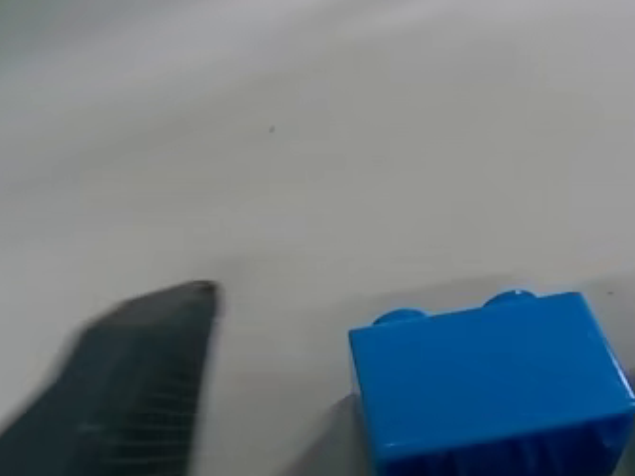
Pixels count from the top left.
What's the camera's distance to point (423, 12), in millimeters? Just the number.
187
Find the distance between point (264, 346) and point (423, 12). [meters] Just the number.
0.106
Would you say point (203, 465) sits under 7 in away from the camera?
yes
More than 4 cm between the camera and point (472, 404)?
yes
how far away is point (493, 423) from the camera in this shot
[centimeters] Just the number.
8.8
